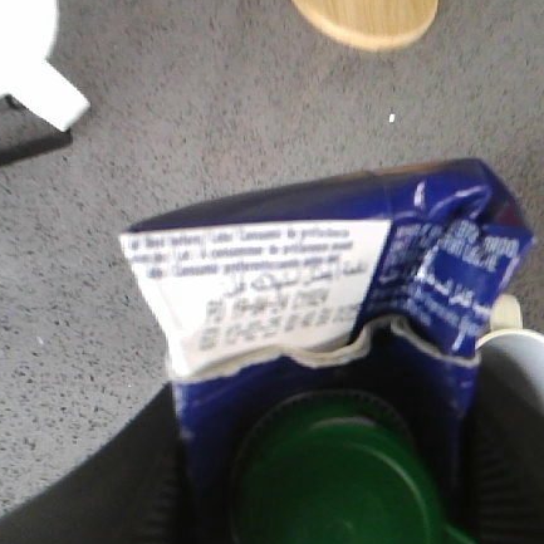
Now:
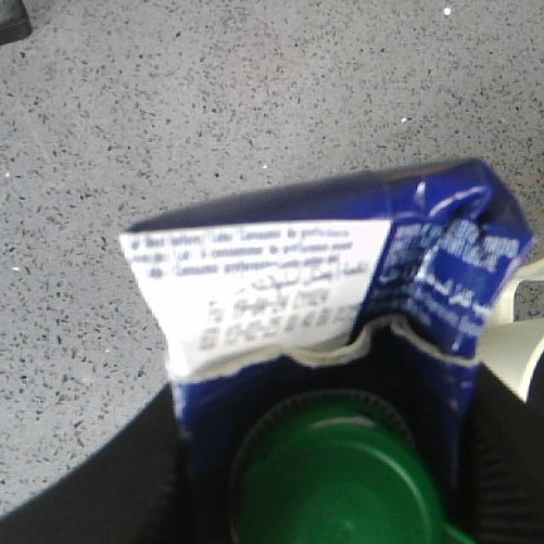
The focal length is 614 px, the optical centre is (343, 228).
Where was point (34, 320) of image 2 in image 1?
[72, 363]
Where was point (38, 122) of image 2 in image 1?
[76, 209]
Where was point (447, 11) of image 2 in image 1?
[392, 118]
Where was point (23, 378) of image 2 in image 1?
[63, 409]
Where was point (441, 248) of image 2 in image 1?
moved
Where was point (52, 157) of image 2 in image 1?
[86, 235]
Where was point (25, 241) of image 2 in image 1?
[66, 301]
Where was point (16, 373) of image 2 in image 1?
[57, 406]
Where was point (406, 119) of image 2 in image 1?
hidden
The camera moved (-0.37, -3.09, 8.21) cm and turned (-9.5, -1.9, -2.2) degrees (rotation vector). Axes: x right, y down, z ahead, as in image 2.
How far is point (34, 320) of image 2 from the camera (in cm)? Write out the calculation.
Match in image 1: (72, 363)
Lens distortion: small
With the camera's turn undone = (72, 363) rotated by (9.5, 1.9, 2.2) degrees = (98, 248)
Disparity in y = 248 − 320 = -72 px
Pixels from centre = 248 − 228 = 20 px
Depth = (focal length × move down − pixels from centre × move ahead) ÷ disparity = (614 × (-3.09) − 20 × 8.21) ÷ (-72) = (-1897.26 − 164.2) ÷ (-72) = -2061.46 ÷ (-72) = 28.6 cm
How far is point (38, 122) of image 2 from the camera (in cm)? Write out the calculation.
Match in image 1: (76, 209)
Lens distortion: small
With the camera's turn undone = (76, 209) rotated by (9.5, 1.9, 2.2) degrees = (98, 97)
Disparity in x = 98 − 38 = 60 px
Pixels from centre = 98 − 343 = -245 px
Depth = (focal length × move right − pixels from centre × move ahead) ÷ disparity = (614 × (-0.37) − (-245) × 8.21) ÷ 60 = (-227.18 − (-2011.45)) ÷ 60 = 1784.27 ÷ 60 = 29.7 cm
